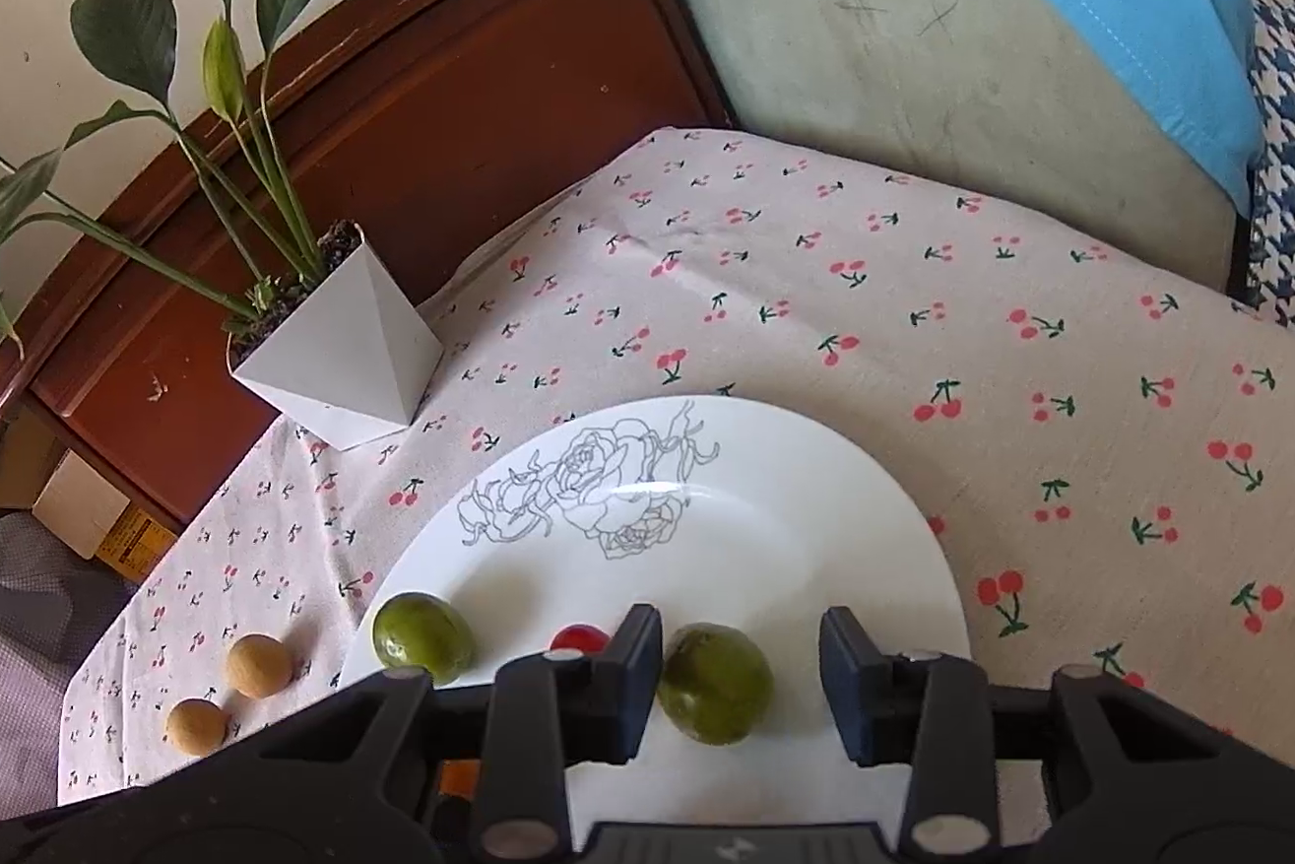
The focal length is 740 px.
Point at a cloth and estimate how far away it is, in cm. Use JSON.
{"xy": [1089, 400], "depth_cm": 19.3}
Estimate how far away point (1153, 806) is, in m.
0.055
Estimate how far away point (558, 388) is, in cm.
29.6
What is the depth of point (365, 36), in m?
0.286
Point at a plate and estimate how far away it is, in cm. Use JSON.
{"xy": [823, 518], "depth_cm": 19.6}
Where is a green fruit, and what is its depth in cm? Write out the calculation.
Position in the image: (720, 683)
Edge pixels: (700, 742), (734, 628)
Span in the image = sqrt((734 - 700)**2 + (742 - 628)**2) = 119 px
Actual span ~ 2.7 cm
Distance = focal length * actual span / span in the image = 740 * 2.7 / 119 = 16.8 cm
